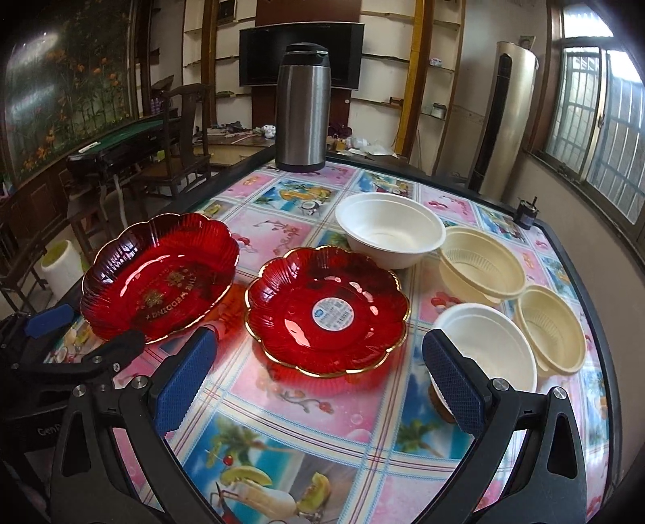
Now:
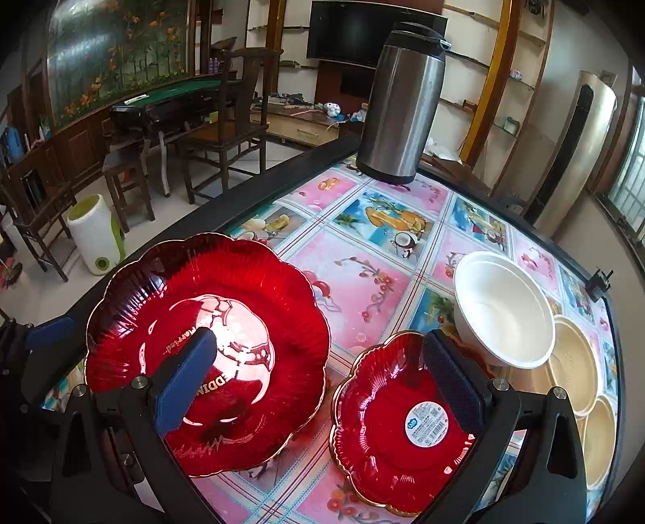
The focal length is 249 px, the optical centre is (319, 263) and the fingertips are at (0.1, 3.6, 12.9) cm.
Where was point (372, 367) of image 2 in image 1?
[274, 271]
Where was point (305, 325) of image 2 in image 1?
[227, 255]
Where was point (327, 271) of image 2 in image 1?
[247, 231]
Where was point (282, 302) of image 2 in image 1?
[214, 249]
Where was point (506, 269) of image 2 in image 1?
[394, 202]
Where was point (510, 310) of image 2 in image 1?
[405, 230]
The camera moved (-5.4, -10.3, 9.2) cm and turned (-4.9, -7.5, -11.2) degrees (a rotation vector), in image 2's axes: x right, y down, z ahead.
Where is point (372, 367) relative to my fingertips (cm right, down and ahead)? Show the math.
Match in image 1: (274, 271)
Lens distortion: small
Corrected for the turn = (274, 271) rotated by (4.9, 7.5, 11.2) degrees = (308, 244)
Parallax in y = 244 - 367 = -123 px
Pixels from centre = 244 - 263 = -19 px
Depth = (focal length * move down - pixels from centre * move ahead) / parallax = (249 * (-10.3) - (-19) * 9.2) / (-123) = (-2564.7 - (-174.8)) / (-123) = -2389.9 / (-123) = 19.4 cm
Right of the camera ≈ 4.5 cm
Down from the camera ≈ 8.7 cm
From the fingertips = (right, down, depth) - fingertips = (4.5, 8.7, 19.4) - (0.1, 3.6, 12.9) = (4.4, 5.1, 6.5) cm
Between the fingers? no
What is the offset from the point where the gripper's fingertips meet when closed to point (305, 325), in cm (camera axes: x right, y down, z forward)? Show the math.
Match in image 1: (227, 255)
Lens distortion: small
Corrected for the turn = (227, 255) rotated by (4.9, 7.5, 11.2) degrees = (267, 220)
Parallax in y = 220 - 325 = -105 px
Pixels from centre = 220 - 263 = -43 px
Depth = (focal length * move down - pixels from centre * move ahead) / parallax = (249 * (-10.3) - (-43) * 9.2) / (-105) = (-2564.7 - (-395.6)) / (-105) = -2169.1 / (-105) = 20.7 cm
Right of the camera ≈ -1.2 cm
Down from the camera ≈ 5.3 cm
From the fingertips = (right, down, depth) - fingertips = (-1.2, 5.3, 20.7) - (0.1, 3.6, 12.9) = (-1.3, 1.7, 7.8) cm
Between the fingers? no
